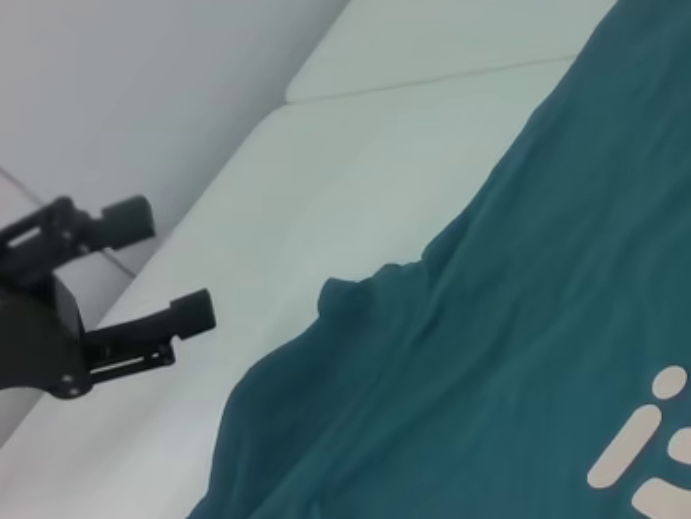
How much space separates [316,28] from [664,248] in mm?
579

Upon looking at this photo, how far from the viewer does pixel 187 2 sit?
906 mm

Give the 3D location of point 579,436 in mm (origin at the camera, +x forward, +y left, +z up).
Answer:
(399, -84, -64)

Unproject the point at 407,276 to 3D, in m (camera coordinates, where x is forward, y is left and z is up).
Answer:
(0.552, -0.030, -0.008)

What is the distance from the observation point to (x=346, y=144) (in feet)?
2.434

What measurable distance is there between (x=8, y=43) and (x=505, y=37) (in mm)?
383

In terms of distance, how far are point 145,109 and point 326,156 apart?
21.0 cm

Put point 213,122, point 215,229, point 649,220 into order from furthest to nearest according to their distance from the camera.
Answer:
point 213,122
point 215,229
point 649,220

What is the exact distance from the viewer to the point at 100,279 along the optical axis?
0.903 m

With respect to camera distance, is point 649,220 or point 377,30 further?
point 377,30

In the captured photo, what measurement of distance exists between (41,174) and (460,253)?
0.446 metres

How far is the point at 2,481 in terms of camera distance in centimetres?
78.3

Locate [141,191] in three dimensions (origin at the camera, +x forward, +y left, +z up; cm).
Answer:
(90.6, 16.0, 5.4)

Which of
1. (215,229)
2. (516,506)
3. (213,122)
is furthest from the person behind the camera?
(213,122)

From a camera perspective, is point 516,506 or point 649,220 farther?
point 649,220

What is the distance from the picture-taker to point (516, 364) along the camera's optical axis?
0.452 meters

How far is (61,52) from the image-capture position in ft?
2.844

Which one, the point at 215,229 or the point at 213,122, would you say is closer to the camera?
the point at 215,229

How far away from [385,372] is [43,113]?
46.0cm

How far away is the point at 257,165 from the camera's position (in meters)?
0.841

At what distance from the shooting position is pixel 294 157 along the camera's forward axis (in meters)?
0.793

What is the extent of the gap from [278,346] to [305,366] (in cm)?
6.5

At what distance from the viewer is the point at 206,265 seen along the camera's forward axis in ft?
2.569
